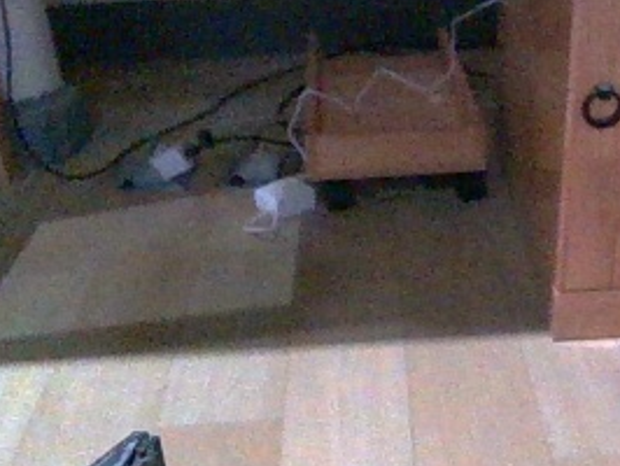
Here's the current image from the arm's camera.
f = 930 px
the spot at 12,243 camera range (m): 1.34
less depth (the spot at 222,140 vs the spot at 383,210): spot at 383,210
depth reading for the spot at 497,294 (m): 1.12
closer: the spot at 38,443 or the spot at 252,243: spot at 38,443
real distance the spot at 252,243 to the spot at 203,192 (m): 0.19
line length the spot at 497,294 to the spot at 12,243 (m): 0.67
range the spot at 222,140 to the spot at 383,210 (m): 0.37
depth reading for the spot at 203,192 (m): 1.44
